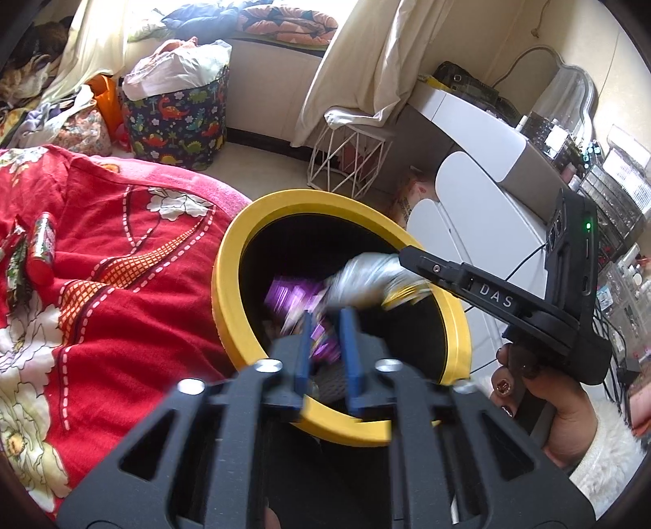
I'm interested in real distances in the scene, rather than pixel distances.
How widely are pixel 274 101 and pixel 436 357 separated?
4.538ft

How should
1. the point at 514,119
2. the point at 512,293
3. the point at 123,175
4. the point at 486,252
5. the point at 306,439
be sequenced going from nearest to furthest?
the point at 512,293 → the point at 306,439 → the point at 123,175 → the point at 486,252 → the point at 514,119

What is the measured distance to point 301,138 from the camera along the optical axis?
118.3cm

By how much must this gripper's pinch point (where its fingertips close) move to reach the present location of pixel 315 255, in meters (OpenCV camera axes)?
(-0.012, -0.039, 0.187)

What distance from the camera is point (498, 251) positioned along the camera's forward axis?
0.445m

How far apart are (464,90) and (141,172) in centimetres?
127.7

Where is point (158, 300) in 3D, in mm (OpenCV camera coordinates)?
(-133, 33, 166)

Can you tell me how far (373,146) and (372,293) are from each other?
108.4cm

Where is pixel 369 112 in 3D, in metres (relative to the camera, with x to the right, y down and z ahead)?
(0.214, -0.707, 1.045)

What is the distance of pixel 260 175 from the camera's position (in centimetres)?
120.1

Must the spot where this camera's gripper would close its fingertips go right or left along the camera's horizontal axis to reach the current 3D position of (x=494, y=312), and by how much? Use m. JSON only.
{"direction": "right", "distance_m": 0.089}

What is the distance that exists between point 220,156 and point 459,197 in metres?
1.164

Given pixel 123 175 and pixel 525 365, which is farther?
pixel 123 175

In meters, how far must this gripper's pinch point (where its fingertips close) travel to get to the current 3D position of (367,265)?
0.102

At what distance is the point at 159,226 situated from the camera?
0.212m

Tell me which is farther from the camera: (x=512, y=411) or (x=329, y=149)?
(x=329, y=149)

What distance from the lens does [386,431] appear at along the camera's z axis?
0.132m

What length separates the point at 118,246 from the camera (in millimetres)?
182

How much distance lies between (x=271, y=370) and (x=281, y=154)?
4.900 ft

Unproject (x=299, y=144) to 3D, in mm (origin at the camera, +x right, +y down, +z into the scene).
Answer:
(-133, -601, 1212)

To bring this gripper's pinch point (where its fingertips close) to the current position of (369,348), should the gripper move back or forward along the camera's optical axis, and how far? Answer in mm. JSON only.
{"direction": "back", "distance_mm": 38}

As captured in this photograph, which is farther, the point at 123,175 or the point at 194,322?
the point at 123,175

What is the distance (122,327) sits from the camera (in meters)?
0.135

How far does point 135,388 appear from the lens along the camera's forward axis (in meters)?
0.122

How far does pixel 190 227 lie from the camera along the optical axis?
23.0cm

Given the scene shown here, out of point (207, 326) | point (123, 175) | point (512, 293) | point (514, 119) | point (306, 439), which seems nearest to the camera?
point (512, 293)

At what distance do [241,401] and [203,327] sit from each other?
0.151 meters
